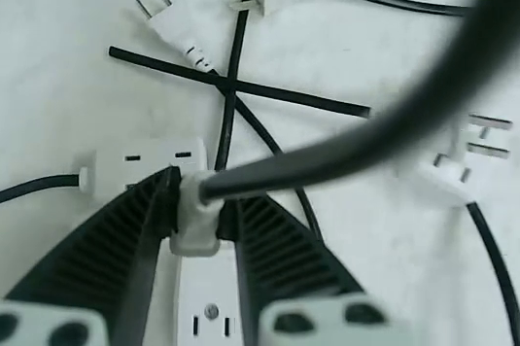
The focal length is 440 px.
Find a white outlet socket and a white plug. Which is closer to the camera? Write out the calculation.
White outlet socket: at (210, 314), depth ≈ 17.5 cm
White plug: at (193, 223), depth ≈ 12.3 cm
Comparison: 12.3 < 17.5
Closer: white plug
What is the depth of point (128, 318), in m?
0.083
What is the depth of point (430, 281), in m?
0.189
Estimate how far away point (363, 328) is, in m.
0.072
